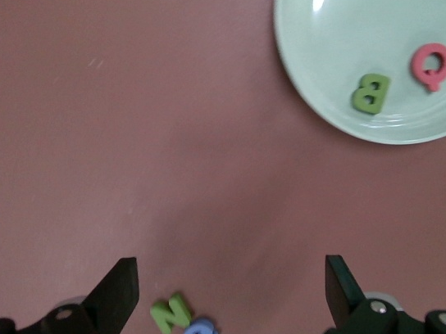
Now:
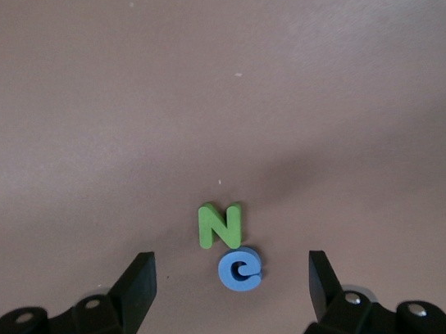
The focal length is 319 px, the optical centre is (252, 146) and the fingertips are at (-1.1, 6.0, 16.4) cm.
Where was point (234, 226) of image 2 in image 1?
[179, 312]
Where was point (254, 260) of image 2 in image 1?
[206, 329]
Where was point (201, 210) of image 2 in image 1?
[152, 311]
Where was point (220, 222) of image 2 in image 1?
[168, 314]
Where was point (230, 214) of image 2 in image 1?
[172, 305]
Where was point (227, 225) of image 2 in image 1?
[174, 313]
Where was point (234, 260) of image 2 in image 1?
out of view
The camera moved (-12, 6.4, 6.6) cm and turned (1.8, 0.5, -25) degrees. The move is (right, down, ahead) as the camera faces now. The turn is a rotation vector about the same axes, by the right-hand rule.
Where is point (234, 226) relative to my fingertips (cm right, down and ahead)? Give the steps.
Same point in image 1: (179, 312)
Lens distortion: small
Corrected for the turn = (179, 312) rotated by (-1.8, -0.5, 25) degrees = (108, 277)
Parallax in x = 108 - 234 = -126 px
Pixels from centre = 108 - 252 = -144 px
Depth = (focal length * move right - pixels from centre * move ahead) / parallax = (319 * (-12) - (-144) * 6.6) / (-126) = (-3828 - (-950.4)) / (-126) = -2877.6 / (-126) = 22.8 cm
Right of the camera = (x - centre x) * depth / focal length = (234 - 252) * 22.8 / 319 = -1.3 cm
Down from the camera = (y - centre y) * depth / focal length = (226 - 146) * 22.8 / 319 = 5.7 cm
From the fingertips = (right, down, depth) - fingertips = (-1.3, 5.7, 22.8) - (-1.1, 6.0, 16.4) = (-0.2, -0.3, 6.4) cm
Would the fingertips close on that exact spot? no
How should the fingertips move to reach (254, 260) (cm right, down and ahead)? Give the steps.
Same point in image 1: (206, 329)
Lens distortion: small
Corrected for the turn = (206, 329) rotated by (-1.8, -0.5, 25) degrees = (126, 304)
Parallax in x = 126 - 254 = -128 px
Pixels from centre = 126 - 252 = -126 px
Depth = (focal length * move right - pixels from centre * move ahead) / parallax = (319 * (-12) - (-126) * 6.6) / (-128) = (-3828 - (-831.6)) / (-128) = -2996.4 / (-128) = 23.4 cm
Right of the camera = (x - centre x) * depth / focal length = (254 - 252) * 23.4 / 319 = 0.1 cm
Down from the camera = (y - centre y) * depth / focal length = (260 - 146) * 23.4 / 319 = 8.4 cm
From the fingertips = (right, down, depth) - fingertips = (0.1, 8.4, 23.4) - (-1.1, 6.0, 16.4) = (1.2, 2.4, 7.0) cm
Would the fingertips close on that exact spot? no
